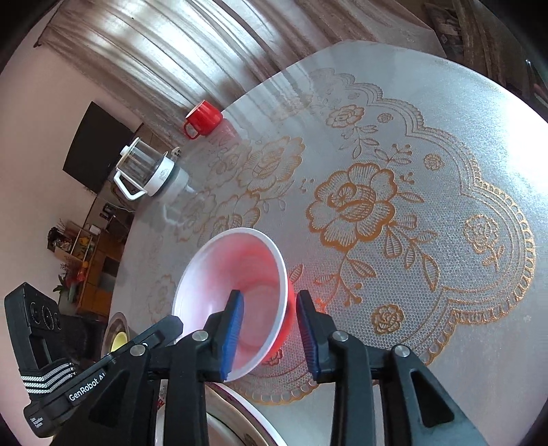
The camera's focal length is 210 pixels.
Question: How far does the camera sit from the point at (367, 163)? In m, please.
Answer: Roughly 0.178 metres from the viewpoint.

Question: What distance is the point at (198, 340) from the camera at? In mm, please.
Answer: Roughly 74 millimetres.

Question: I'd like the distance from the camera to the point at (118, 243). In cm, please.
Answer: Its depth is about 239.0 centimetres.

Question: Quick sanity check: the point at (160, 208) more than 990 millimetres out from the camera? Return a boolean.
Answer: False

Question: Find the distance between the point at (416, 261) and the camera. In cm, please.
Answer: It's about 11.8 centimetres away.

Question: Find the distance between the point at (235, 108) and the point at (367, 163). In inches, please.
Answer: 19.6 inches

